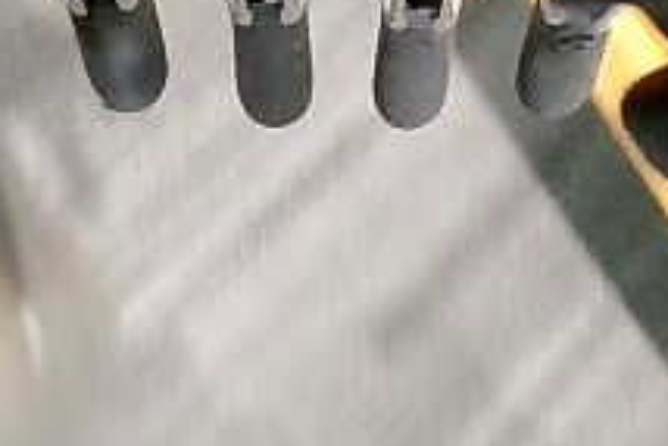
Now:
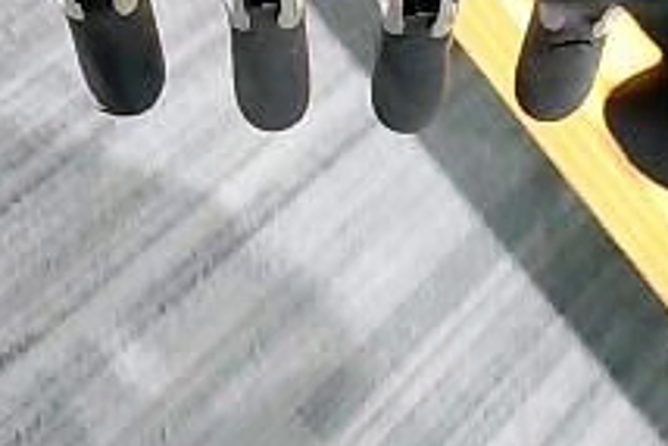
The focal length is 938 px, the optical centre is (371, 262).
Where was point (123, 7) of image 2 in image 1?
on the gripper
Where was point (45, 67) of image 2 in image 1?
hidden
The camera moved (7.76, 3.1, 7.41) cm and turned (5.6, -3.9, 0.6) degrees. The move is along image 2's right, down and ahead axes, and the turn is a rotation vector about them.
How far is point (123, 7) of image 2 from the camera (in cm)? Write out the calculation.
Match in image 1: it moves with the camera, so can't triangulate
Estimated depth ≈ 15.6 cm
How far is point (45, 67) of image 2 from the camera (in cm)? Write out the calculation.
Match in image 1: hidden, so can't triangulate
Estimated depth ≈ 53.2 cm
